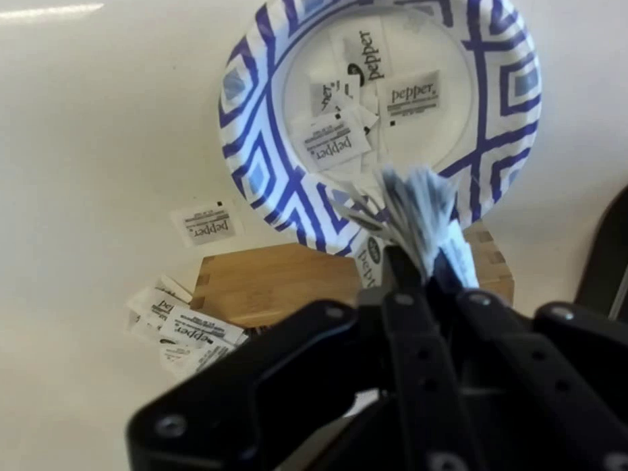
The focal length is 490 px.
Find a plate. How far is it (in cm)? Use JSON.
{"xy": [450, 30], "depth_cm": 22.2}
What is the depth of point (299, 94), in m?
0.237
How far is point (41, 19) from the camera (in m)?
0.229
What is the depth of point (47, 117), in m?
0.256
